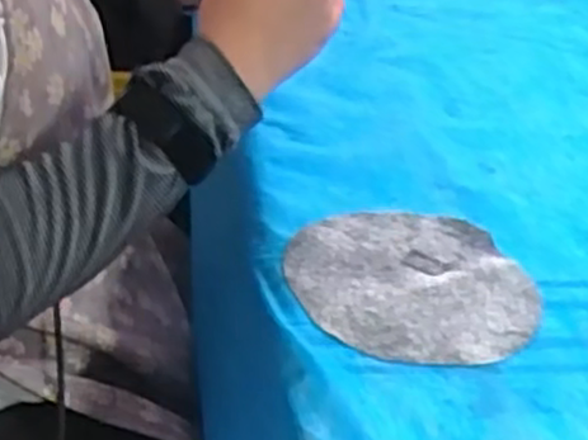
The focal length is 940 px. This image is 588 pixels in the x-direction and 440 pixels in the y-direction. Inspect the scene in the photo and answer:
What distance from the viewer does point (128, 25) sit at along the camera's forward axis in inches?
33.53

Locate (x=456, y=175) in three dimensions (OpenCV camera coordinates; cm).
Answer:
(12.0, -3.3, 70.7)

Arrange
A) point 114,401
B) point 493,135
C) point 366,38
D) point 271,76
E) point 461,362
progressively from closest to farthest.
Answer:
point 461,362 < point 271,76 < point 114,401 < point 493,135 < point 366,38

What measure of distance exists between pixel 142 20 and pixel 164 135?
12.37 inches

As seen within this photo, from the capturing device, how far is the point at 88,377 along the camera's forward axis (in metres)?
0.699

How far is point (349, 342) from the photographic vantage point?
533 millimetres

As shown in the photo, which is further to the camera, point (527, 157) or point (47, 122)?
point (527, 157)

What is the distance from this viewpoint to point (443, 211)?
66.8 cm

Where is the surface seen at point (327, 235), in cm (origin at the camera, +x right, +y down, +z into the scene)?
(2.1, 1.0, 61.6)

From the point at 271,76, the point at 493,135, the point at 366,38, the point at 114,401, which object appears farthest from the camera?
the point at 366,38

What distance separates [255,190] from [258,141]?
0.070 m

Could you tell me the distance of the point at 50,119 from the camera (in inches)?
24.67

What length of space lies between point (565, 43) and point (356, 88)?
27.5 centimetres

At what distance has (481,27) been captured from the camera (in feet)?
3.246

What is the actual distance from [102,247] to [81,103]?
0.498 feet

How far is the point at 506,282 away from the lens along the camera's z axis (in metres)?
0.591

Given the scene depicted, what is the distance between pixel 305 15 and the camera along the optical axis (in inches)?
23.33

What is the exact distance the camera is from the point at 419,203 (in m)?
0.666

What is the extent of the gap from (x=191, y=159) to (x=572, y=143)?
0.342 meters

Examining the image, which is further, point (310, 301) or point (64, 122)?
point (64, 122)

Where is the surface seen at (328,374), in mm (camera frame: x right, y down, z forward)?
(18, 81, 501)

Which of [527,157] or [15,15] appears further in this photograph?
[527,157]

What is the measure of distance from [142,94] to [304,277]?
14.9 cm
